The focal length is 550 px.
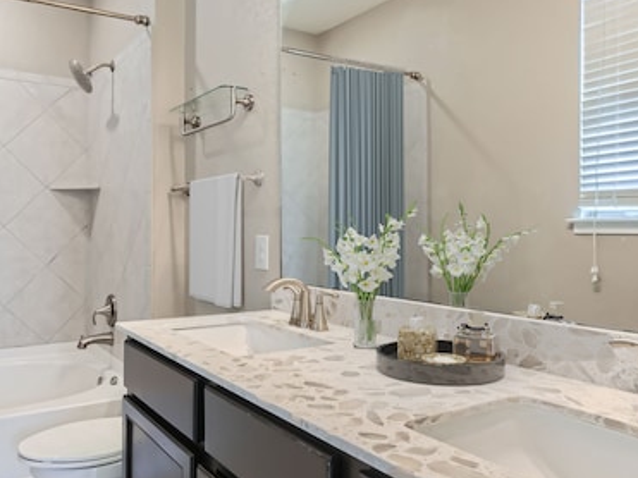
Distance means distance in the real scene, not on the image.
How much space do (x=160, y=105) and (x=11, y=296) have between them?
1.60m

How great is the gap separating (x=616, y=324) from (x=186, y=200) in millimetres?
1844

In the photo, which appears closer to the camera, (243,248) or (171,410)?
(171,410)

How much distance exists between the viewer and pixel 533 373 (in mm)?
1184

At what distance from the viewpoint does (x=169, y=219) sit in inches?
98.1

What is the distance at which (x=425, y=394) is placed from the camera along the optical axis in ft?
3.36

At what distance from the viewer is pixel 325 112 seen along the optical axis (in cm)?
178

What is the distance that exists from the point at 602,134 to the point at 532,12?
0.32m

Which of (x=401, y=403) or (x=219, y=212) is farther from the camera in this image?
(x=219, y=212)

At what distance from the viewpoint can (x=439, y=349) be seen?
51.3 inches

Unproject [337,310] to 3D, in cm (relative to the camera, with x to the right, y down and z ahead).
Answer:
(5, 22, 173)

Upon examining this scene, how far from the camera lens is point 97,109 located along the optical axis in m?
3.17

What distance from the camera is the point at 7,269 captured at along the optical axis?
3.08 m

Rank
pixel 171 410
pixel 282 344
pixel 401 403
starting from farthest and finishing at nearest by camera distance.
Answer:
pixel 282 344 > pixel 171 410 > pixel 401 403

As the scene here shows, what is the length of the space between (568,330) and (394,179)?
0.59 m

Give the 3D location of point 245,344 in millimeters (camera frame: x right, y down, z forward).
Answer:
(-238, 332, 1746)

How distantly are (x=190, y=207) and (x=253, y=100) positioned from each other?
2.00ft

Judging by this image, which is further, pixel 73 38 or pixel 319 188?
pixel 73 38

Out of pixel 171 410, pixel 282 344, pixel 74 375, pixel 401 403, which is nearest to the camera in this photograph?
pixel 401 403

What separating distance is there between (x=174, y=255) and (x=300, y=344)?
1129 mm

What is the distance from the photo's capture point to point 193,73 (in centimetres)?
247

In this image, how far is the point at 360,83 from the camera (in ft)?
5.44

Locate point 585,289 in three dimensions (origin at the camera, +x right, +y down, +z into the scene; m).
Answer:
(0.50, 0.10, 1.17)
